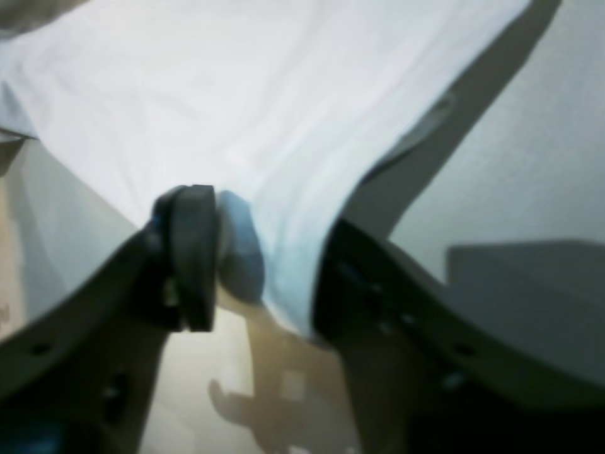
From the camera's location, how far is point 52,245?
0.19m

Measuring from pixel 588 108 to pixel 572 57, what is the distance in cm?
1.1

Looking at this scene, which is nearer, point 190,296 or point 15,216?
point 190,296

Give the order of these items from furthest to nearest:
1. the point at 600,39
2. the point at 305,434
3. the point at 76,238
the point at 76,238 > the point at 305,434 > the point at 600,39

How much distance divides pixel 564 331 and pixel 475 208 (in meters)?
0.03

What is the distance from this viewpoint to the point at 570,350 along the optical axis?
8.3 centimetres

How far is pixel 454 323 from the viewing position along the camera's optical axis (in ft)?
0.21

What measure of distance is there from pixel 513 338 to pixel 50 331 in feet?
0.33

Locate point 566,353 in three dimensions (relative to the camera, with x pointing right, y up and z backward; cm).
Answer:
(5.9, -2.8, -8.3)

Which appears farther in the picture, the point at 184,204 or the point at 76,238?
the point at 76,238

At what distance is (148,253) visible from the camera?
0.263 feet

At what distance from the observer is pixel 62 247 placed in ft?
0.60

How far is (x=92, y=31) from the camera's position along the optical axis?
15.0 centimetres

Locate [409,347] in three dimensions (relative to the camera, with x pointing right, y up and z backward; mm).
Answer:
(19, -21, -63)

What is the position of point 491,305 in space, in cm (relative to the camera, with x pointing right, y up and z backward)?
(4.6, -1.9, -8.8)

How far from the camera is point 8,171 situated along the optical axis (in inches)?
7.93

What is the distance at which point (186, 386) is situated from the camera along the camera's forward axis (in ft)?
0.47

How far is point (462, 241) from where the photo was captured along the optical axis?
89mm

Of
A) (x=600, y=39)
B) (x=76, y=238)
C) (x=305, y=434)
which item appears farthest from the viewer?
(x=76, y=238)

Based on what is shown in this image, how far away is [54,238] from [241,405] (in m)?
0.14

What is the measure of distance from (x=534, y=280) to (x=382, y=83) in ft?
0.20
